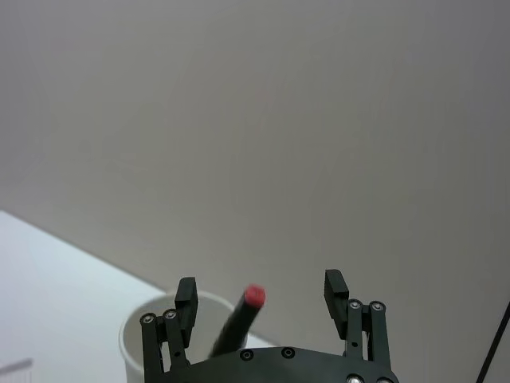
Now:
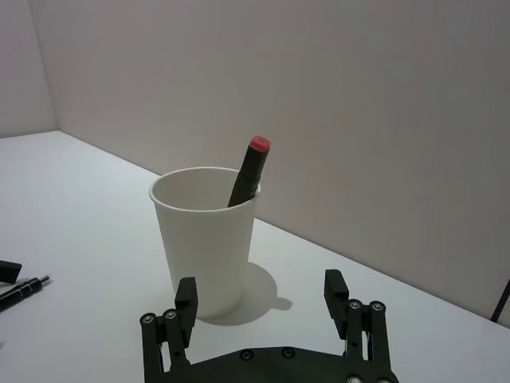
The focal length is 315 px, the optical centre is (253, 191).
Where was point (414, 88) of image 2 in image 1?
[390, 220]
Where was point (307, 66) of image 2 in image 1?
[282, 180]
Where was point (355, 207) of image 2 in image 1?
[327, 320]
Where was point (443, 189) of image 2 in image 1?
[416, 314]
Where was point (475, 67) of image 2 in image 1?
[445, 213]
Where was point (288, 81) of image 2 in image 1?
[261, 190]
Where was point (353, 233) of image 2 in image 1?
[324, 345]
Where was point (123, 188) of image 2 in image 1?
[53, 280]
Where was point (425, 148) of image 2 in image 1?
[399, 274]
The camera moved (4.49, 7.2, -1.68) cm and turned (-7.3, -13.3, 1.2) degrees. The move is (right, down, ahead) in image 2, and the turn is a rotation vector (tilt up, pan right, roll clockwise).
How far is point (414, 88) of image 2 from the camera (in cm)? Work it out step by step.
Same point in image 1: (390, 220)
Lens distortion: small
Without the rotation = (390, 220) rotated by (7.3, 13.3, -1.2) degrees = (488, 177)
Shift in y = 177 - 88 = 89 px
Pixels from centre = 177 - 191 = -14 px
Depth = (focal length * move down - pixels from centre * move ahead) / shift = (315 * 7.2 - (-14) * (-1.68)) / 89 = (2268 - 23.52) / 89 = 2244.48 / 89 = 25.2 cm
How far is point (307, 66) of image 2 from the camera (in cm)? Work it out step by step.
Same point in image 1: (282, 180)
Lens distortion: small
Without the rotation = (282, 180) rotated by (7.3, 13.3, -1.2) degrees = (359, 136)
Shift in y = 136 - 66 = 70 px
Pixels from centre = 136 - 191 = -55 px
Depth = (focal length * move down - pixels from centre * move ahead) / shift = (315 * 7.2 - (-55) * (-1.68)) / 70 = (2268 - 92.4) / 70 = 2175.6 / 70 = 31.1 cm
